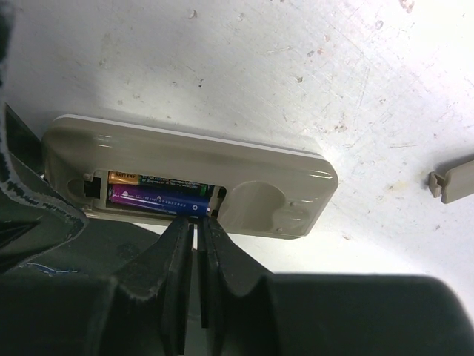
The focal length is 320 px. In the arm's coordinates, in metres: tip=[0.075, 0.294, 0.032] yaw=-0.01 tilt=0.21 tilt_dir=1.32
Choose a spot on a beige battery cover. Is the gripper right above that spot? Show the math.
Beige battery cover: pixel (473, 174)
Going straight down, the gripper lands at: (193, 216)
Gap right in the picture ≈ 0.145 m
Gap up in the picture ≈ 0.006 m
Picture right, in the arm's axes = (cos(yaw), sin(yaw)) = (cos(-0.01), sin(-0.01)) = (1.000, -0.010)
Picture up, in the arm's axes = (-sin(yaw), cos(yaw)) = (0.010, 1.000)
Move = gap right × picture right + gap up × picture up = 0.145 × (1.000, -0.010) + 0.006 × (0.010, 1.000) = (0.145, 0.005) m
New position = tip + move = (0.075, 0.294) + (0.145, 0.005) = (0.220, 0.299) m
Distance to move = √(0.145² + 0.005²) = 0.145 m
Lined up (within 0.02 m)? 0.145 ≥ 0.02, so no
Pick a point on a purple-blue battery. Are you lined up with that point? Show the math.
Purple-blue battery: pixel (158, 199)
Going straight down, the gripper lands at: (193, 216)
Gap right in the picture ≈ -0.015 m
Gap up in the picture ≈ 0.012 m
Picture right, in the arm's axes = (cos(yaw), sin(yaw)) = (cos(-0.01), sin(-0.01)) = (1.000, -0.010)
Picture up, in the arm's axes = (-sin(yaw), cos(yaw)) = (0.010, 1.000)
Move = gap right × picture right + gap up × picture up = -0.015 × (1.000, -0.010) + 0.012 × (0.010, 1.000) = (-0.015, 0.012) m
New position = tip + move = (0.075, 0.294) + (-0.015, 0.012) = (0.060, 0.306) m
Distance to move = √((-0.015)² + 0.012²) = 0.019 m
Lined up (within 0.02 m)? 0.019 < 0.02, so yes
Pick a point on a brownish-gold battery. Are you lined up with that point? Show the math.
Brownish-gold battery: pixel (132, 179)
Going straight down, the gripper lands at: (193, 216)
Gap right in the picture ≈ -0.025 m
Gap up in the picture ≈ 0.022 m
Picture right, in the arm's axes = (cos(yaw), sin(yaw)) = (cos(-0.01), sin(-0.01)) = (1.000, -0.010)
Picture up, in the arm's axes = (-sin(yaw), cos(yaw)) = (0.010, 1.000)
Move = gap right × picture right + gap up × picture up = -0.025 × (1.000, -0.010) + 0.022 × (0.010, 1.000) = (-0.025, 0.022) m
New position = tip + move = (0.075, 0.294) + (-0.025, 0.022) = (0.050, 0.316) m
Distance to move = √((-0.025)² + 0.022²) = 0.033 m
Lined up (within 0.02 m)? 0.033 ≥ 0.02, so no
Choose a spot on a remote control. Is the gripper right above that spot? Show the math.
Remote control: pixel (184, 159)
Going straight down, the gripper lands at: (193, 216)
Gap right in the picture ≈ -0.003 m
Gap up in the picture ≈ 0.030 m
Picture right, in the arm's axes = (cos(yaw), sin(yaw)) = (cos(-0.01), sin(-0.01)) = (1.000, -0.010)
Picture up, in the arm's axes = (-sin(yaw), cos(yaw)) = (0.010, 1.000)
Move = gap right × picture right + gap up × picture up = -0.003 × (1.000, -0.010) + 0.030 × (0.010, 1.000) = (-0.003, 0.030) m
New position = tip + move = (0.075, 0.294) + (-0.003, 0.030) = (0.072, 0.324) m
Distance to move = √((-0.003)² + 0.030²) = 0.030 m
Lined up (within 0.02 m)? 0.030 ≥ 0.02, so no
